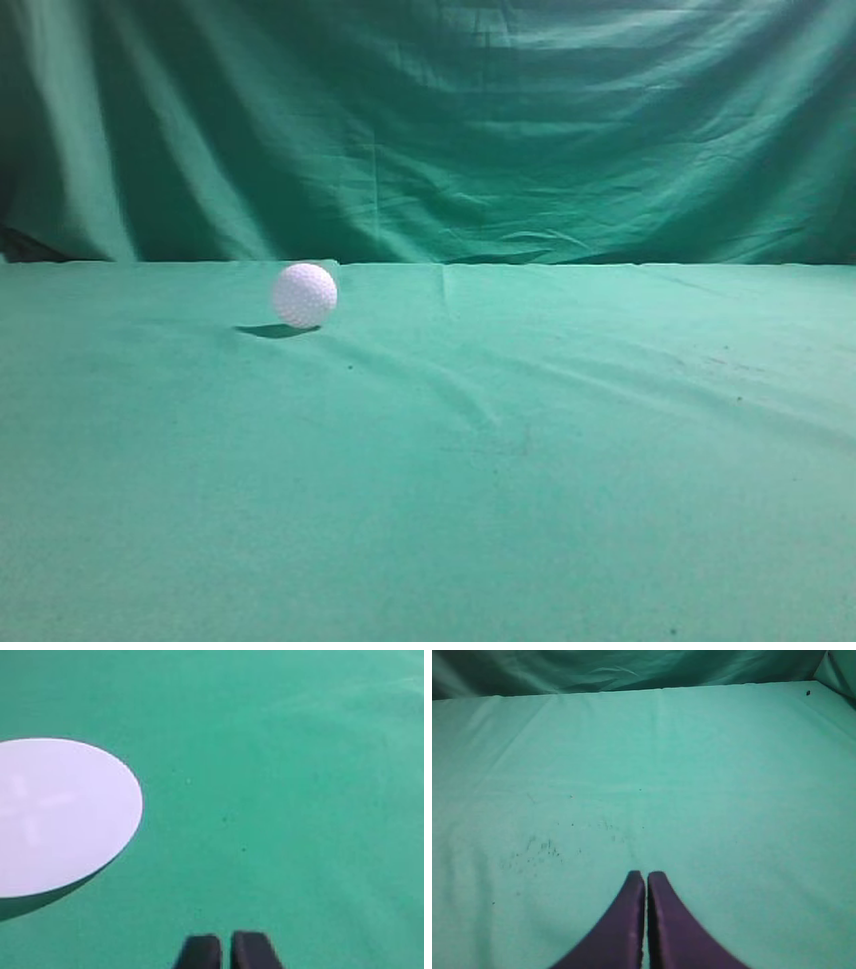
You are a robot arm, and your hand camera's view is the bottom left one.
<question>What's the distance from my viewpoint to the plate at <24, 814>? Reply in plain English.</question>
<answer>The camera is 0.341 metres from the plate at <24, 814>.</answer>
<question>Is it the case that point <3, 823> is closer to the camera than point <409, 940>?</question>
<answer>No.</answer>
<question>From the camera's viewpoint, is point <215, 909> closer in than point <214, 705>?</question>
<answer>Yes.</answer>
